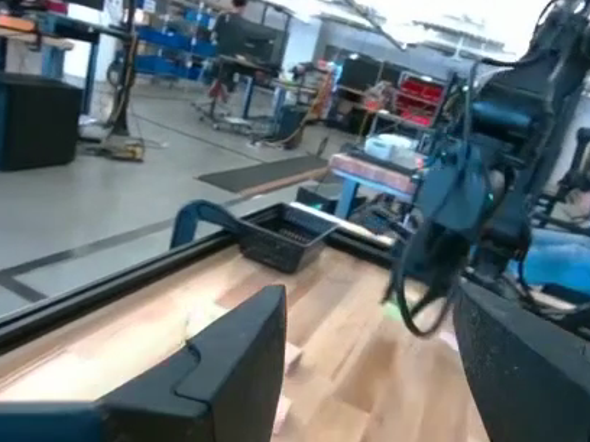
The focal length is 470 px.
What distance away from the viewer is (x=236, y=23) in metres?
4.803

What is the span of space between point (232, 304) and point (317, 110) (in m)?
4.599

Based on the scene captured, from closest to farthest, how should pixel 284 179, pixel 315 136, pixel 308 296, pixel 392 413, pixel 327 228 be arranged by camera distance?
pixel 392 413, pixel 308 296, pixel 327 228, pixel 284 179, pixel 315 136

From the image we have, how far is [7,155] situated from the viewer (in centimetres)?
297.3

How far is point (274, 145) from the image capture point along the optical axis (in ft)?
16.788

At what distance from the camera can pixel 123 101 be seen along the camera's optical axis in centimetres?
421.2

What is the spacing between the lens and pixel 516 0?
3944 mm

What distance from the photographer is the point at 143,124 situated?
16.000 ft

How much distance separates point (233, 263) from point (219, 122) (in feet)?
15.905

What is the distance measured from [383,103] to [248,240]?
13.761ft

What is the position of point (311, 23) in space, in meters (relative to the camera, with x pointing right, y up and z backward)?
(0.176, 2.004, -4.773)

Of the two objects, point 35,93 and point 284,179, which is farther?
point 284,179

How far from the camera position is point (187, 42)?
4.757 m

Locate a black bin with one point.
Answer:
(289, 237)

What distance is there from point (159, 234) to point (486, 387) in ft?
9.078

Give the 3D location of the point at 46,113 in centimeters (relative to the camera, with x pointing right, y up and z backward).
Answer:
(-157.2, 68.6, -311.7)

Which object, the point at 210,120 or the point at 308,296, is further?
the point at 210,120

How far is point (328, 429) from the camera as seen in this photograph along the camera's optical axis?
372 mm
